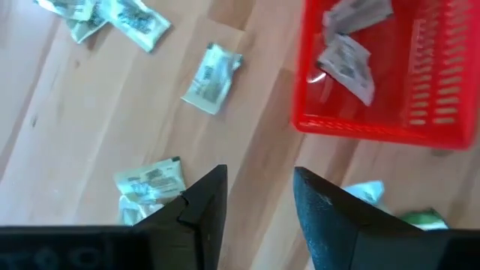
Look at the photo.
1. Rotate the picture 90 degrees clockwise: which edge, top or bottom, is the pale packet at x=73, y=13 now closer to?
top
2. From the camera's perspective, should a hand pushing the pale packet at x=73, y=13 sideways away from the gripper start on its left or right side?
right
